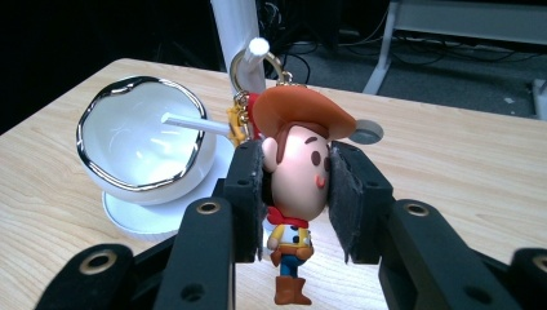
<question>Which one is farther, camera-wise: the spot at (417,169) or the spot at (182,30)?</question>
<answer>My answer is the spot at (182,30).</answer>
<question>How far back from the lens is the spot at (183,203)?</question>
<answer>30.7 centimeters.</answer>
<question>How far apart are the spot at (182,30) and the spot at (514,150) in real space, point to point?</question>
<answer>The distance is about 149.3 centimeters.</answer>
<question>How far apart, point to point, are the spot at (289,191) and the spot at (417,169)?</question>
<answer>roughly 28.0 centimeters</answer>
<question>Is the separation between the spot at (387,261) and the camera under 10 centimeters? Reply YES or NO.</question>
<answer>YES</answer>
